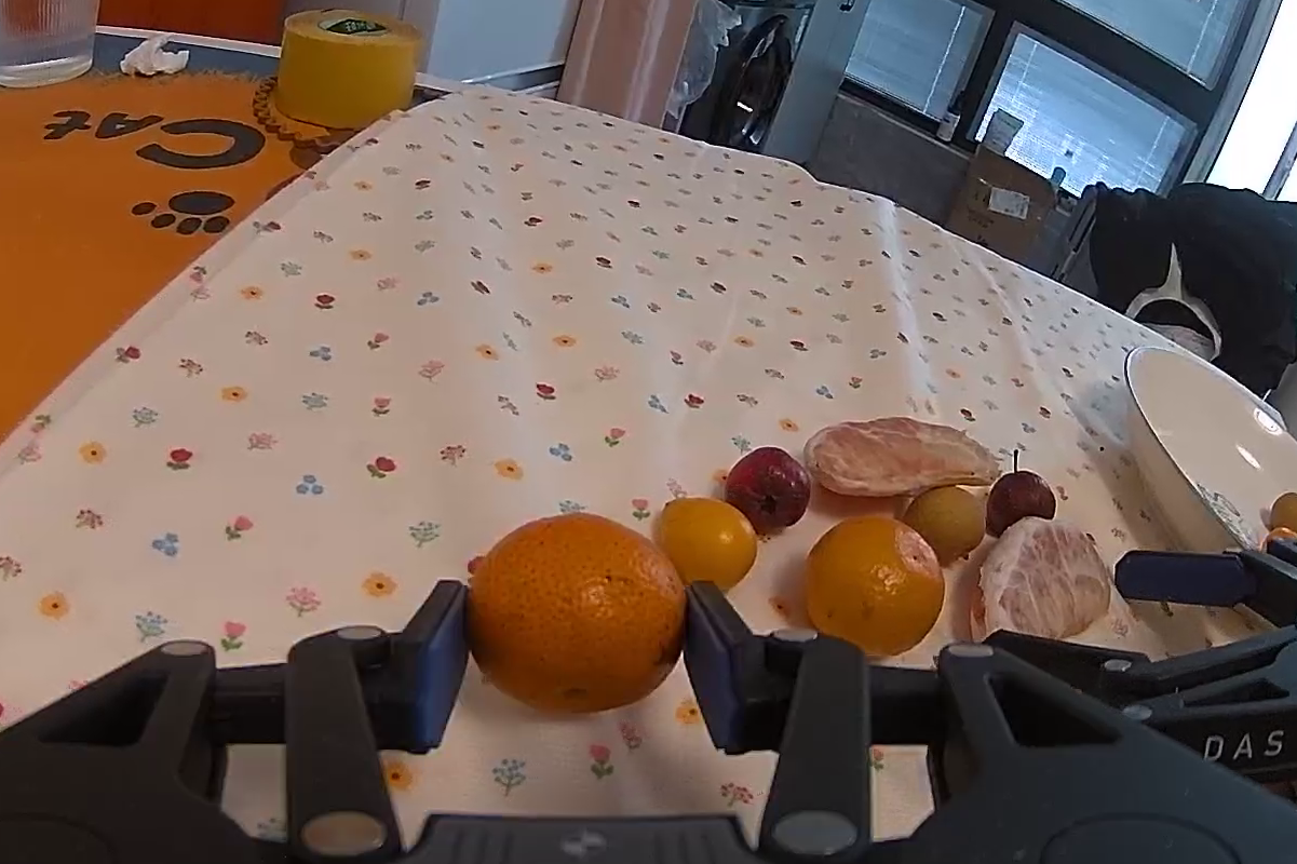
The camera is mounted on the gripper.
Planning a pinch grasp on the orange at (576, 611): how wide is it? 4 cm.
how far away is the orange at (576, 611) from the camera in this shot 13 cm.
